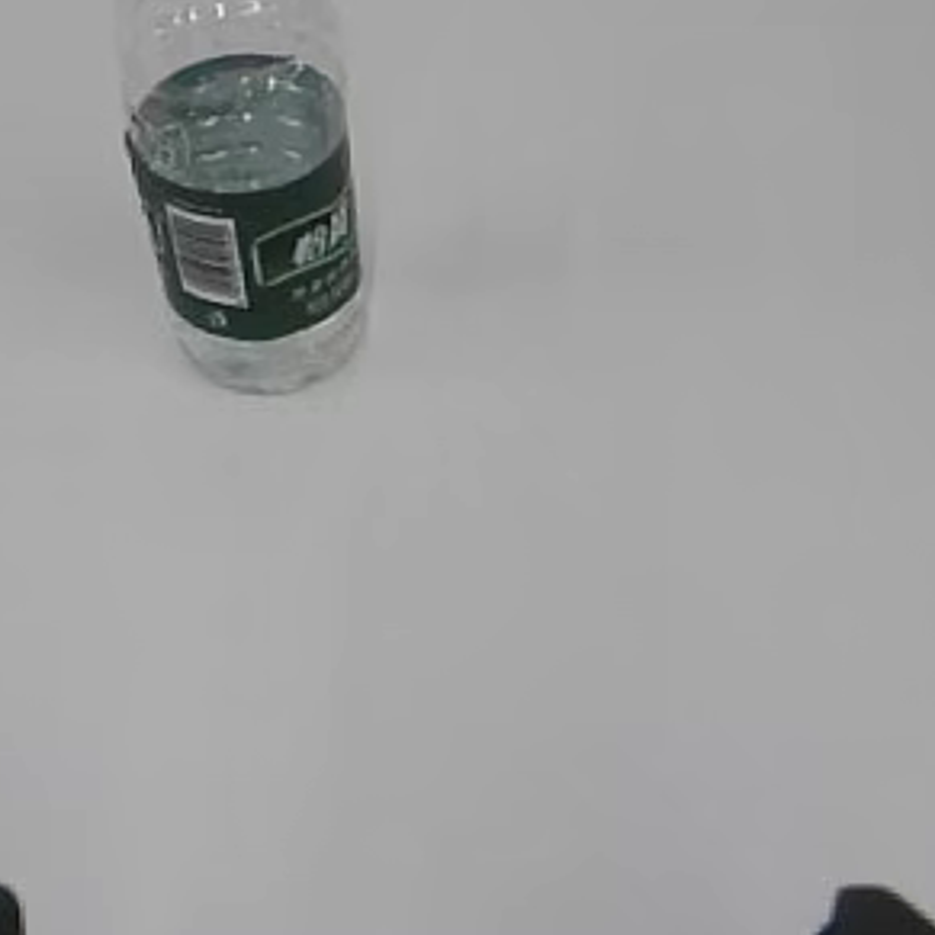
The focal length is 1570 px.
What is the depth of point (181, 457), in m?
0.46
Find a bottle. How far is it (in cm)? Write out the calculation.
Position in the image: (229, 30)
Endpoints: (131, 153), (345, 133)
Apparent size = sqrt((345 - 131)**2 + (153 - 133)**2) = 215 px
Actual size ~ 5.7 cm
Distance from the camera = focal length * actual size / apparent size = 1570 * 5.7 / 215 = 41.6 cm
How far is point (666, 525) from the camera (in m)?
0.45
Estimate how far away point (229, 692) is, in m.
0.41
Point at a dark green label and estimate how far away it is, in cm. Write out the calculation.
Position in the image: (258, 261)
Endpoints: (155, 240), (358, 240)
Apparent size = 358 - 155 = 203 px
Actual size ~ 5.7 cm
Distance from the camera = focal length * actual size / apparent size = 1570 * 5.7 / 203 = 44.1 cm
